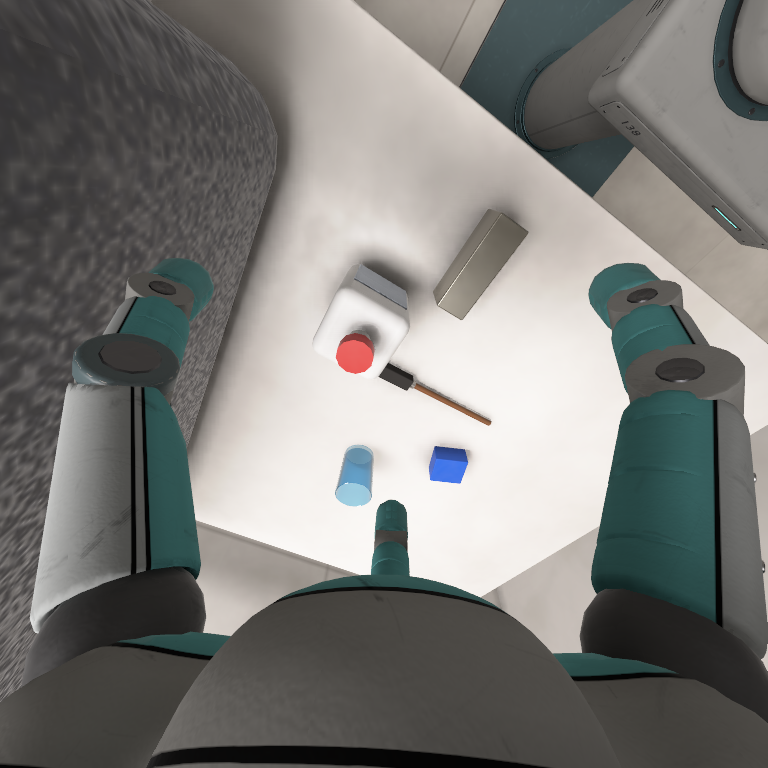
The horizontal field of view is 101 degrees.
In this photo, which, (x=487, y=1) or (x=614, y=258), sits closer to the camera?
(x=614, y=258)

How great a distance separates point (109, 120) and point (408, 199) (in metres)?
0.310

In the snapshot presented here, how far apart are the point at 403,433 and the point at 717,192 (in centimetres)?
53.0

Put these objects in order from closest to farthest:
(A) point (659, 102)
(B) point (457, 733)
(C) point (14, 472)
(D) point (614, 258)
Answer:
(B) point (457, 733) < (C) point (14, 472) < (A) point (659, 102) < (D) point (614, 258)

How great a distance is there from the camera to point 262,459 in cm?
64.0

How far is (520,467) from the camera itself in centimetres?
62.3

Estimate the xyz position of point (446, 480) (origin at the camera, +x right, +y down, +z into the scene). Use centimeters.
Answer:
(12.0, 18.5, 60.1)

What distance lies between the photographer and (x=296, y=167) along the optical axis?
37.1 centimetres

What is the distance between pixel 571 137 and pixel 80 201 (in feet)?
2.808

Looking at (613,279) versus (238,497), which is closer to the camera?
(613,279)

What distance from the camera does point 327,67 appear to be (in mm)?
324

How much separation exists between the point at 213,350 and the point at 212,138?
0.885 feet

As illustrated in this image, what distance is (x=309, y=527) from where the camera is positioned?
2.496 feet

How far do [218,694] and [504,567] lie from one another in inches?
38.45

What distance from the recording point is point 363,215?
395 mm

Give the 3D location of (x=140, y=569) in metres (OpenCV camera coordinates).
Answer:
(-0.041, 0.031, 0.052)

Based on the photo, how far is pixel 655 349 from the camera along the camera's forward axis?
86 millimetres

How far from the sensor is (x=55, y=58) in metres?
0.111

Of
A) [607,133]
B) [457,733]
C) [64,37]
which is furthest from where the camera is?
[607,133]

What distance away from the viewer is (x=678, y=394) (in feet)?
0.236

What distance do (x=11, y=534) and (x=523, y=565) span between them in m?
0.936

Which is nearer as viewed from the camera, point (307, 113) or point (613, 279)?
point (613, 279)

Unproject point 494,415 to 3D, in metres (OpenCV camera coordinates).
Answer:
(0.196, 0.056, 0.556)
